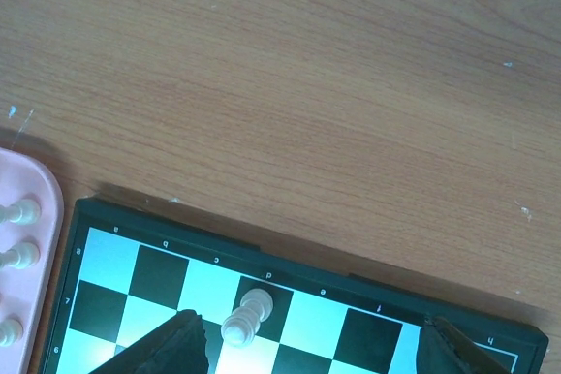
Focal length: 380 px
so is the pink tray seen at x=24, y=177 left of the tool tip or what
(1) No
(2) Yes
2
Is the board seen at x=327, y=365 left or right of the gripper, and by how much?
Right by 0.7 cm
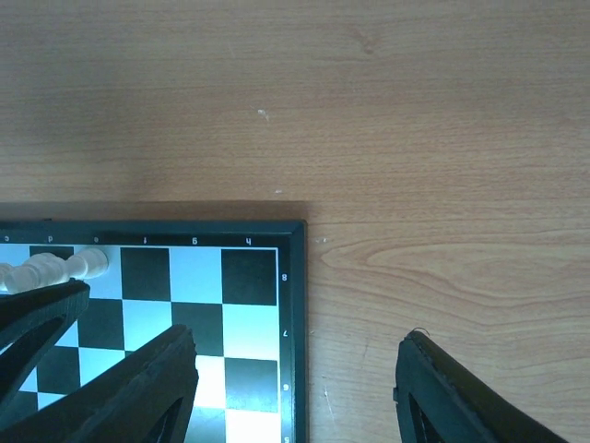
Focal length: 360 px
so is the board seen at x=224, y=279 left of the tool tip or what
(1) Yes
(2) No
1
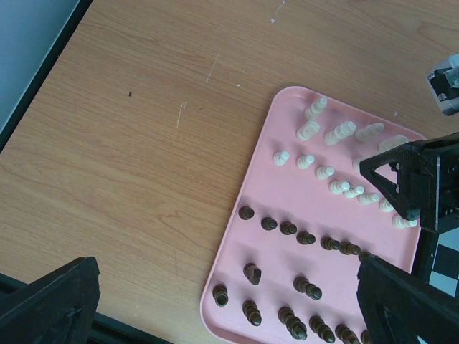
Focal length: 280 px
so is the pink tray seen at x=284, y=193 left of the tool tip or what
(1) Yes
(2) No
2
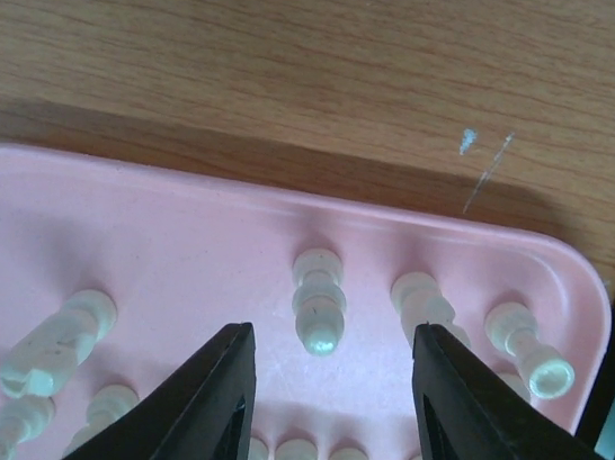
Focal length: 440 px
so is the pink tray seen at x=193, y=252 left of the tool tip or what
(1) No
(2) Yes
2
